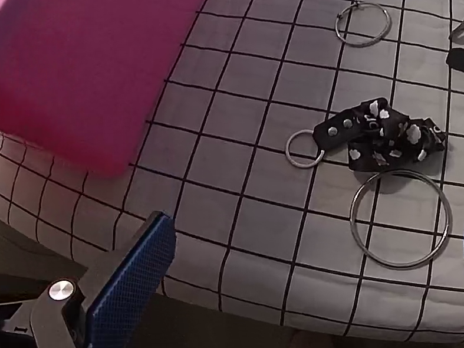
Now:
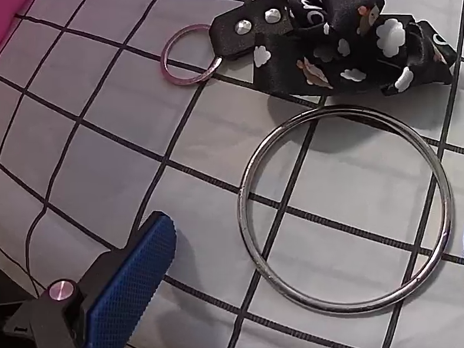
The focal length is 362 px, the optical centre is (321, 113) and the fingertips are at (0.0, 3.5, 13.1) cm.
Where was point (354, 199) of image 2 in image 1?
[404, 214]
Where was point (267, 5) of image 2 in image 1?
[343, 117]
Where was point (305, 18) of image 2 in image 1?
[367, 125]
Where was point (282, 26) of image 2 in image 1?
[355, 130]
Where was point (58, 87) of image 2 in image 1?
[215, 175]
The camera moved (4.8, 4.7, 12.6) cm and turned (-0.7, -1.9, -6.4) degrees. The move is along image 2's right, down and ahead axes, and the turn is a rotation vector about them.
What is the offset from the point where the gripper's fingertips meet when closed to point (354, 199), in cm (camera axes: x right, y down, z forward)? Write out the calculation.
In image 1: (404, 214)
Lens distortion: too large to triangulate
Depth by eye ~ 11.9 cm
Right of the camera = (x - centre x) * depth / focal length = (354 - 321) * 11.9 / 362 = 1.1 cm
Down from the camera = (y - centre y) * depth / focal length = (199 - 113) * 11.9 / 362 = 2.8 cm
From the fingertips = (right, down, depth) - fingertips = (1.1, 2.8, 11.9) - (0.0, 3.5, 13.1) = (1.1, -0.7, -1.2) cm
Between the fingers? yes
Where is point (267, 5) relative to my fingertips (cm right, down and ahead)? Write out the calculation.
In image 1: (343, 117)
Lens distortion: small
Corrected for the turn = (343, 117) rotated by (0.7, 1.9, 6.4) degrees = (355, 116)
Parallax in y = 116 - 5 = 111 px
Pixels from centre = 116 - 113 = 3 px
Depth = (focal length * move down - pixels from centre * move ahead) / parallax = (362 * 4.7 - 3 * 12.6) / 111 = (1701.4 - 37.8) / 111 = 1663.6 / 111 = 15.0 cm
Right of the camera ~ -2.3 cm
Down from the camera ~ -4.7 cm
From the fingertips = (right, down, depth) - fingertips = (-2.3, -4.7, 15.0) - (0.0, 3.5, 13.1) = (-2.3, -8.2, 1.9) cm
Between the fingers? no
